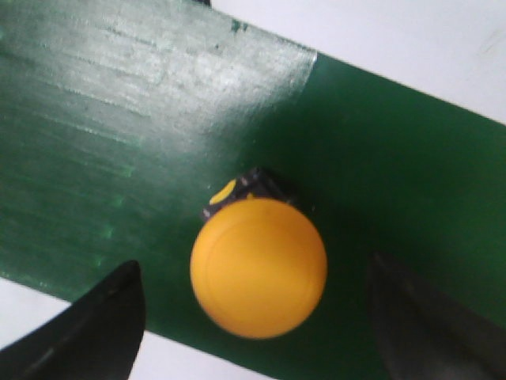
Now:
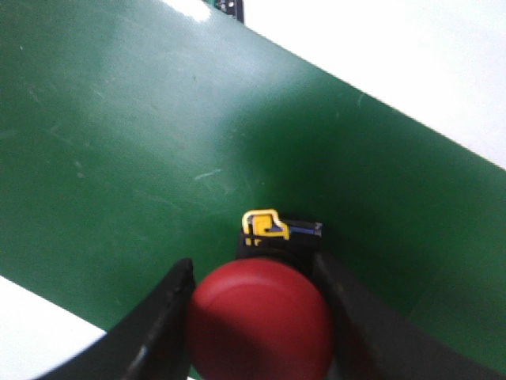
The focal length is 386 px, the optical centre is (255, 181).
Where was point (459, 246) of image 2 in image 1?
[437, 188]
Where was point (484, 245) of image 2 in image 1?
[459, 183]
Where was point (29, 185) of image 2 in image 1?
[28, 191]
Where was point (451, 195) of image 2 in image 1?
[423, 142]
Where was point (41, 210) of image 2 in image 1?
[43, 213]
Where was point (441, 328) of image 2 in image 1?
[433, 268]
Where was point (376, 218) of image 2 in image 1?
[358, 174]
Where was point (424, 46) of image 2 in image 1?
[380, 16]
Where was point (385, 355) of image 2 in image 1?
on the gripper
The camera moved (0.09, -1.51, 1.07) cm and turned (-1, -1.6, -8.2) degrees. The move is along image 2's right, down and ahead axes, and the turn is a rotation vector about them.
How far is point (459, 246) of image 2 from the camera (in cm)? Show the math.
Match in image 1: (437, 188)
Lens distortion: small
With the camera's turn undone = (437, 188) rotated by (1, 1.6, 8.2) degrees = (448, 208)
Disparity in y = 208 - 246 = -38 px
Pixels from centre = 208 - 181 = 27 px
Depth = (focal length · move down - pixels from centre · move ahead) / disparity = (386 · (-1.51) - 27 · 1.07) / (-38) = (-582.86 - 28.89) / (-38) = -611.75 / (-38) = 16.1 cm
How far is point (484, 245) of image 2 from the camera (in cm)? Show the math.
Match in image 1: (459, 183)
Lens distortion: small
With the camera's turn undone = (459, 183) rotated by (1, 1.6, 8.2) degrees = (471, 207)
Disparity in y = 207 - 245 = -38 px
Pixels from centre = 207 - 181 = 26 px
Depth = (focal length · move down - pixels from centre · move ahead) / disparity = (386 · (-1.51) - 26 · 1.07) / (-38) = (-582.86 - 27.82) / (-38) = -610.68 / (-38) = 16.1 cm
